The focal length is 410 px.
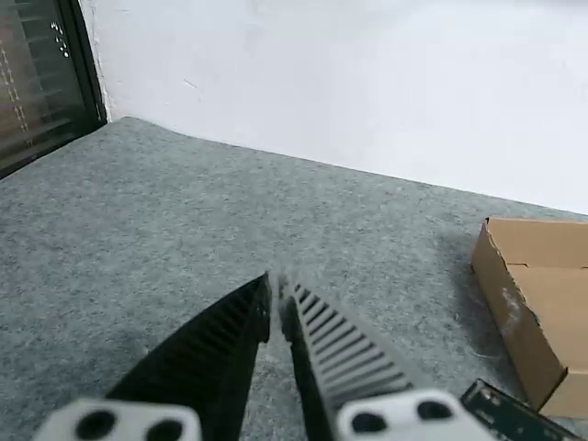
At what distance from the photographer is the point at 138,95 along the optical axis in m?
0.580

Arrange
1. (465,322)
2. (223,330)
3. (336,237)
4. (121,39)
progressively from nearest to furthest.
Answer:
(223,330), (465,322), (336,237), (121,39)

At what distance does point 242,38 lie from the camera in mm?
482

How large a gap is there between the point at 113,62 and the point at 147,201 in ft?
0.778

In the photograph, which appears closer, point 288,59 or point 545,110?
point 545,110

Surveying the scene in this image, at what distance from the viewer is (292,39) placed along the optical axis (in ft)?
1.517

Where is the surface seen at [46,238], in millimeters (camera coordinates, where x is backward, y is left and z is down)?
(-399, 236, 17)

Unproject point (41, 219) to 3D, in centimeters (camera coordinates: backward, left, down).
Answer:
(-42.3, 25.4, -0.2)

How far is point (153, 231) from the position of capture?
1.355 feet

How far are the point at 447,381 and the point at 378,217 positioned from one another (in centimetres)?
19.5

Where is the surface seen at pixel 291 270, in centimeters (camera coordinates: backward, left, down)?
(-37.3, 0.1, 4.5)

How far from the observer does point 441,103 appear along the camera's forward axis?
1.465ft

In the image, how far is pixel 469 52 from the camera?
41.1cm

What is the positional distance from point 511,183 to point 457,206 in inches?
2.61

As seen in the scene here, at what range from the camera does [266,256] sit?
38.8 centimetres

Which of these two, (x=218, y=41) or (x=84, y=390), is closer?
(x=84, y=390)

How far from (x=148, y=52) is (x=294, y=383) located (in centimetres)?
45.5

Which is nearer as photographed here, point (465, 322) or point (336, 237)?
point (465, 322)

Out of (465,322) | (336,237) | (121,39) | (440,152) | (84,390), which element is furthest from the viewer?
(121,39)

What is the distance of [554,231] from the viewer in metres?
0.357

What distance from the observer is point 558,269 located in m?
0.379

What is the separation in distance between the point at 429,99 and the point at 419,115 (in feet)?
0.066

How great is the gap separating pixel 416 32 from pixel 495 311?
27.7 centimetres
